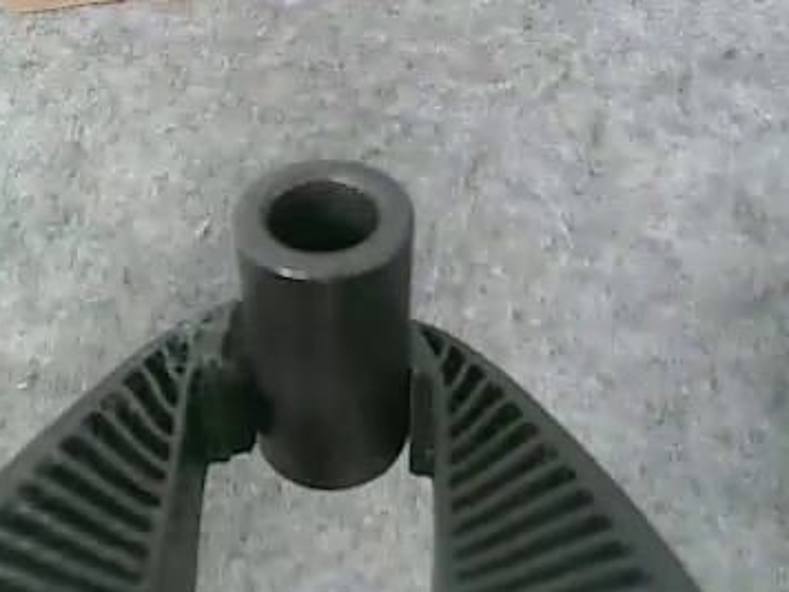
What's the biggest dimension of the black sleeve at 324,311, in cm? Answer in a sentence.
The actual length of the black sleeve at 324,311 is close to 4.3 cm.
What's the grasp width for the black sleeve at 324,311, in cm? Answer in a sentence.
To grasp the black sleeve at 324,311, the gripper must open about 2.2 cm.
